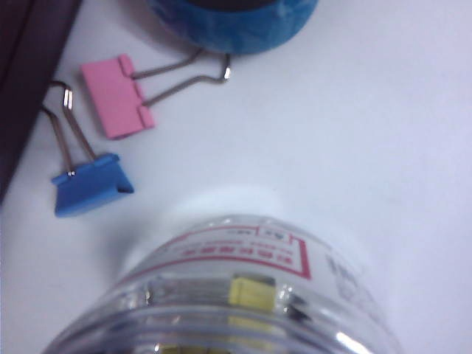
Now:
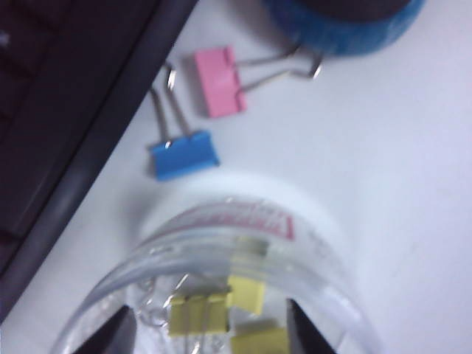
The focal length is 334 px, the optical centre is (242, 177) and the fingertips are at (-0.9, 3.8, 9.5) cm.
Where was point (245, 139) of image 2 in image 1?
[160, 159]
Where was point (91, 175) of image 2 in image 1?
out of view
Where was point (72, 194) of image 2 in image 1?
out of view
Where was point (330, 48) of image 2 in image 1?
[225, 45]
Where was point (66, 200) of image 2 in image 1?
out of view
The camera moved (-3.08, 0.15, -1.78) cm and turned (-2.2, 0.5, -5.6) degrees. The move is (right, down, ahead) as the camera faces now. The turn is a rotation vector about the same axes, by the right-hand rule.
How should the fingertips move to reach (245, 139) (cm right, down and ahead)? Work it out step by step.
In image 1: (160, 159)
Lens distortion: small
With the camera's turn undone = (160, 159) rotated by (2.2, -0.5, 5.6) degrees = (159, 138)
Disparity in x = 159 − 245 = -86 px
Pixels from centre = 159 − 242 = -83 px
Depth = (focal length × move right − pixels from centre × move ahead) / disparity = (334 × (-3.08) − (-83) × (-1.78)) / (-86) = (-1028.72 − 147.74) / (-86) = -1176.46 / (-86) = 13.7 cm
Right of the camera = (x − centre x) × depth / focal length = (245 − 242) × 13.7 / 334 = 0.1 cm
Down from the camera = (y − centre y) × depth / focal length = (139 − 177) × 13.7 / 334 = -1.6 cm
Offset = (right, down, depth) − fingertips = (0.1, -1.6, 13.7) − (-0.9, 3.8, 9.5) = (1.0, -5.4, 4.2) cm
Would closing now pinch that exact spot? no
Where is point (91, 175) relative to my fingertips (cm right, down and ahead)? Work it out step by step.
In image 1: out of view, so can't triangulate
Depth by eye ≈ 13.3 cm
Right of the camera = (x − centre x) × depth / focal length = (91 − 242) × 13.3 / 334 = -6.0 cm
Down from the camera = (y − centre y) × depth / focal length = (175 − 177) × 13.3 / 334 = -0.1 cm
Offset = (right, down, depth) − fingertips = (-6.0, -0.1, 13.3) − (-0.9, 3.8, 9.5) = (-5.1, -3.9, 3.8) cm
Would closing now pinch that exact spot? no
